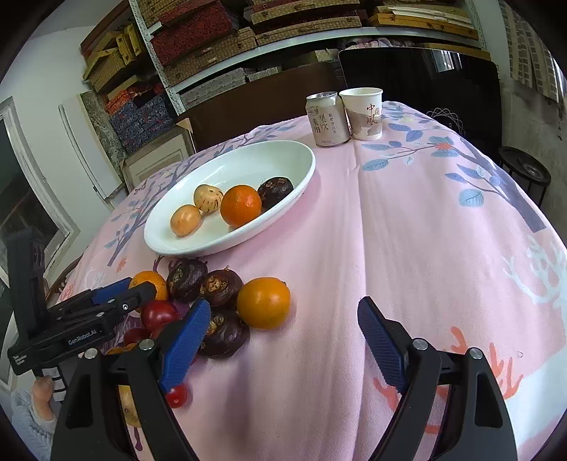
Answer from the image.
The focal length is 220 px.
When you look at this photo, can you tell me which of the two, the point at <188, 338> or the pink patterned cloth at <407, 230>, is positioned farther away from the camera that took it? The pink patterned cloth at <407, 230>.
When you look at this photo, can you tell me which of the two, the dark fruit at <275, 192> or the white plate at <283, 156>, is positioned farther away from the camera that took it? The white plate.
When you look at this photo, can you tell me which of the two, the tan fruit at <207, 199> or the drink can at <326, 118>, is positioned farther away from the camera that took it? The drink can.
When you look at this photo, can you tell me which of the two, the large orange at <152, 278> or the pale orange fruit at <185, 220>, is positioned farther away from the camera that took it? The pale orange fruit.
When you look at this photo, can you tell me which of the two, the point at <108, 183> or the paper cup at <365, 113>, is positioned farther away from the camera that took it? The point at <108, 183>.
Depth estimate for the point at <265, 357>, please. 138 mm.
